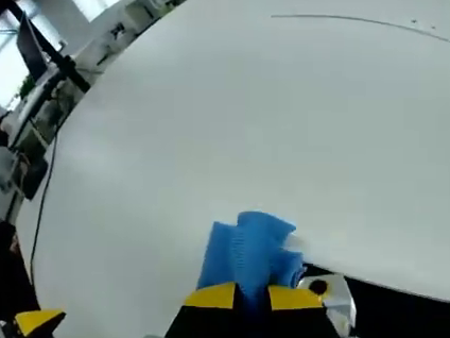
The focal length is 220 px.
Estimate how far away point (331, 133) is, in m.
0.168
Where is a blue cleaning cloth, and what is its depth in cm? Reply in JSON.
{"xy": [245, 253], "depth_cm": 10.8}
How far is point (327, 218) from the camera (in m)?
0.140
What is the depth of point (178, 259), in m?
0.161
